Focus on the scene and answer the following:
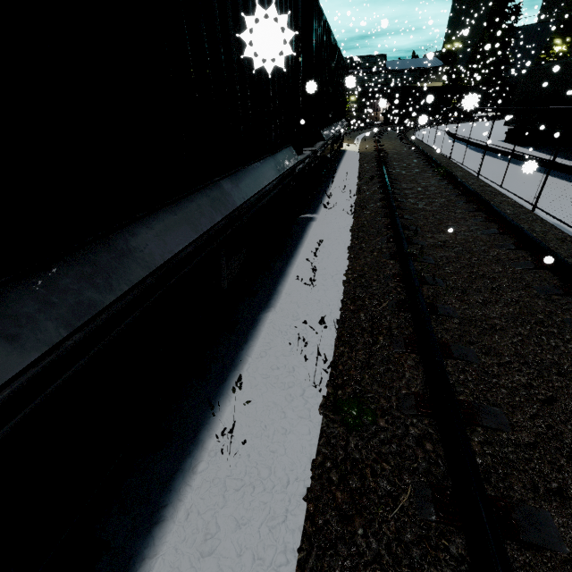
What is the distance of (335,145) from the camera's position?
37.4 ft

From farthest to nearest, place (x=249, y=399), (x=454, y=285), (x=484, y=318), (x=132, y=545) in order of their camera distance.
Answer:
(x=454, y=285) > (x=484, y=318) > (x=249, y=399) > (x=132, y=545)

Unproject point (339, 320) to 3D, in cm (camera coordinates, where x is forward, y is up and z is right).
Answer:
(359, -43, 67)

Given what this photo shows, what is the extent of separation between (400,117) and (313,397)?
46.4 m

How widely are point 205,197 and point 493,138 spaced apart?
971 inches

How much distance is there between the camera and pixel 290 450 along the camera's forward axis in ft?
7.28

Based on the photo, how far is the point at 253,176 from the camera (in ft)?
10.0

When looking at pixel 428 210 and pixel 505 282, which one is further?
pixel 428 210

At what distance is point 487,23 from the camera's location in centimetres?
5206

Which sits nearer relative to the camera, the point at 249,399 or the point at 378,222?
the point at 249,399

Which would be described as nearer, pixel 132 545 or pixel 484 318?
pixel 132 545

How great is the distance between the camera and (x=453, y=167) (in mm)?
11602

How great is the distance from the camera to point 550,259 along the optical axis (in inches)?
166

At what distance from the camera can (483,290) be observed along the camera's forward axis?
3.90 m

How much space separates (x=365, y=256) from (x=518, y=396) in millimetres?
2991

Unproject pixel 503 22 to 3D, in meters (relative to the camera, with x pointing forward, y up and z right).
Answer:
(52.38, 48.20, 39.85)

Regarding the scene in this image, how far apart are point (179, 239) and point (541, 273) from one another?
5.03 metres

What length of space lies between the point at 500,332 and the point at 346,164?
449 inches

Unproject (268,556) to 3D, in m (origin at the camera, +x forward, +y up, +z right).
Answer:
(1.69, -1.60, -0.10)

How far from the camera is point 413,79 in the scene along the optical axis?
164 ft

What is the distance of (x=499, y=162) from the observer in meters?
14.6

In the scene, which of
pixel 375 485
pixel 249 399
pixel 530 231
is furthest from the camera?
pixel 530 231

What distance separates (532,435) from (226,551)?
2.32 meters
